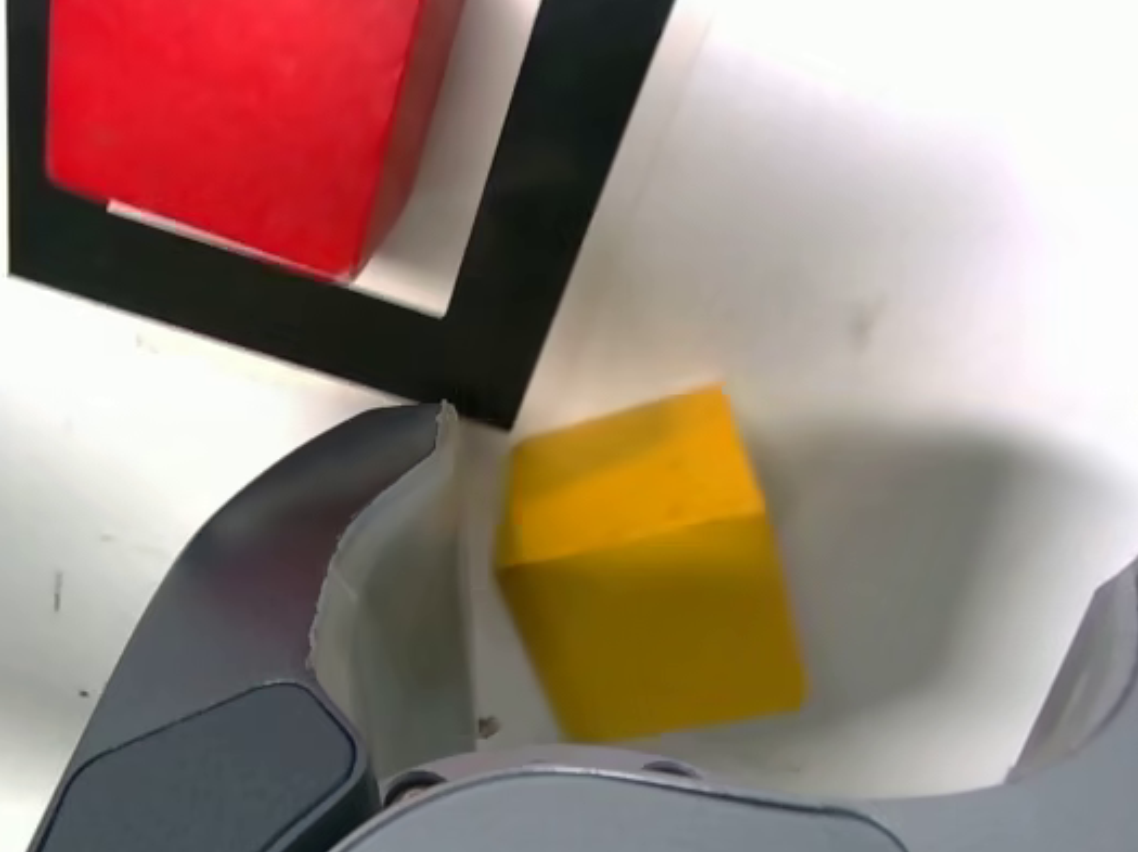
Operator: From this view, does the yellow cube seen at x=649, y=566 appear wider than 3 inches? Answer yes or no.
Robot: no
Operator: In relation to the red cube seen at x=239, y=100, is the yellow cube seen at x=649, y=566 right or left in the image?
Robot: right
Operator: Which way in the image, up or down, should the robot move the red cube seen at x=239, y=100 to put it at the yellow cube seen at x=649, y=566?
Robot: down
